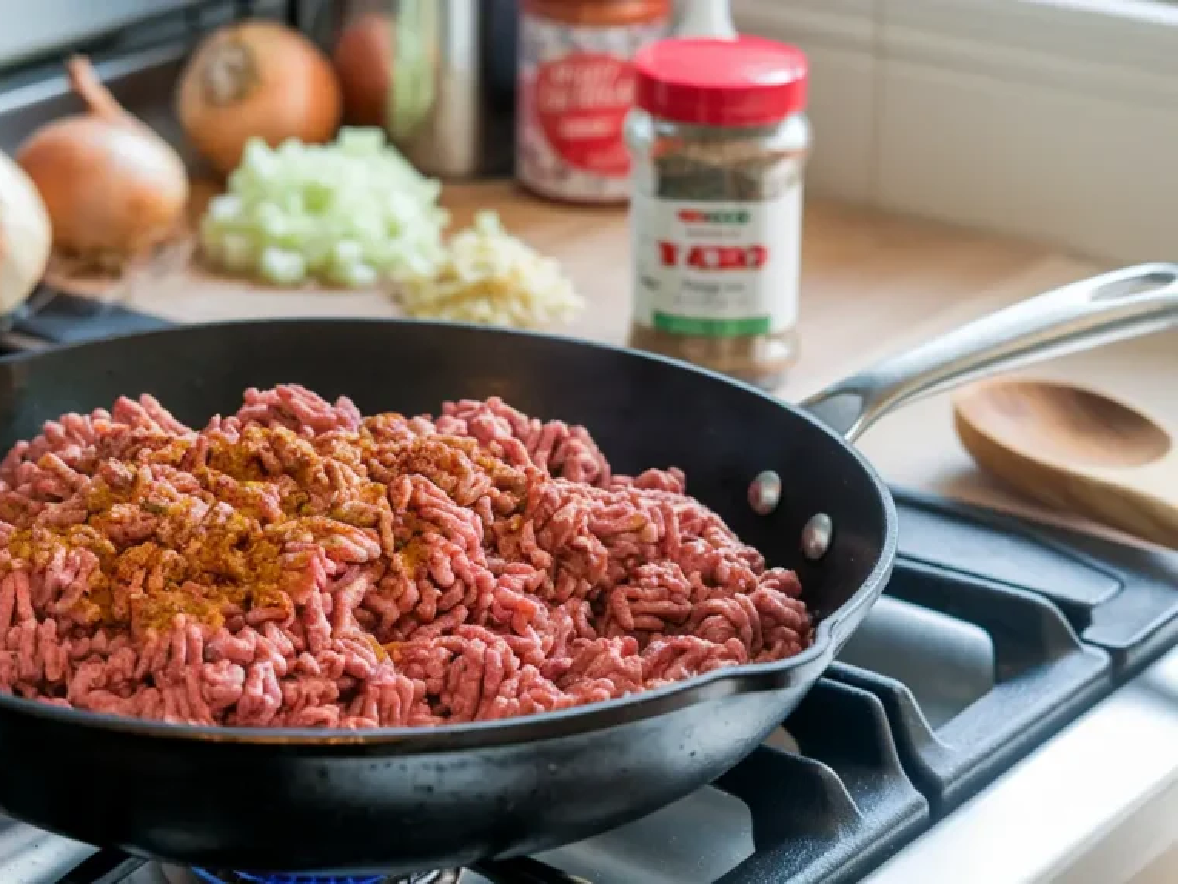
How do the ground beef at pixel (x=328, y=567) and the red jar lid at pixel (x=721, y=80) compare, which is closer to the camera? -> the ground beef
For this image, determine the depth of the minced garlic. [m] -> 1.059 m
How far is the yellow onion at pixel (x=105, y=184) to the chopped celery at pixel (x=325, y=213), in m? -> 0.086 m
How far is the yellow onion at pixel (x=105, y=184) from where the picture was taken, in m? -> 1.098 m
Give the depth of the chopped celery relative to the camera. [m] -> 1.130 m
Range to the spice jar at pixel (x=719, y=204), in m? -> 0.991 m
